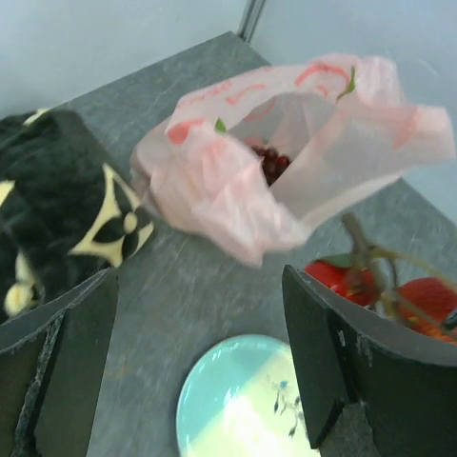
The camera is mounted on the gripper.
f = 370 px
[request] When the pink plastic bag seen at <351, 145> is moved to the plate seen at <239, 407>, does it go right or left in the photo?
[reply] Left
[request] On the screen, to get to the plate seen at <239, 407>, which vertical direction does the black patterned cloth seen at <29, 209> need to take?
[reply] Down
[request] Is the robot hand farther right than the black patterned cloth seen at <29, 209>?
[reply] Yep
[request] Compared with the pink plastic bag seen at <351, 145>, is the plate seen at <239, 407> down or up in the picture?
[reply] Down
